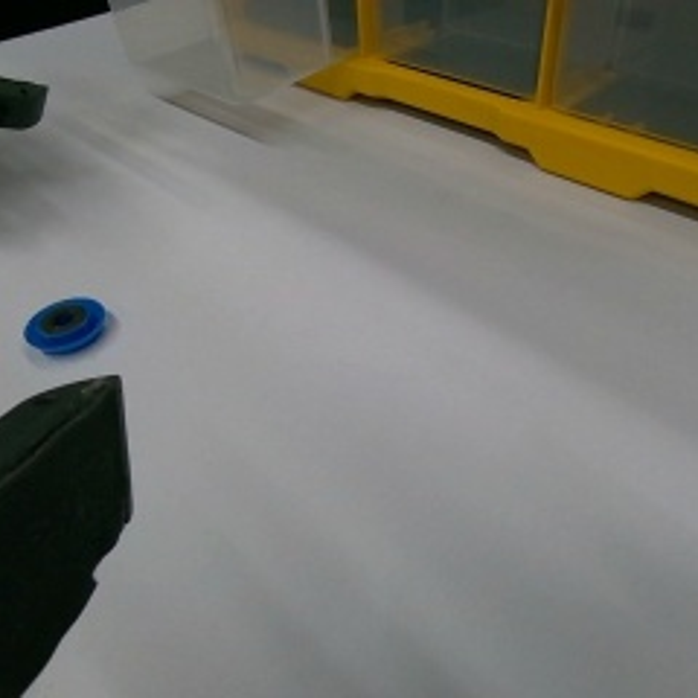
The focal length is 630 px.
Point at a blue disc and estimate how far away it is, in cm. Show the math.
Pixel: (65, 327)
Endpoints: (29, 345), (102, 309)
Span in pixels = sqrt((102 - 29)^2 + (345 - 309)^2) = 81 px
Actual span ≈ 2.8 cm
Distance = focal length * actual span / span in pixels = 630 * 2.8 / 81 = 21.8 cm
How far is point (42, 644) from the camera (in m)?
0.07
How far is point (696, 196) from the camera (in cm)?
26.6
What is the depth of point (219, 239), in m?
0.29
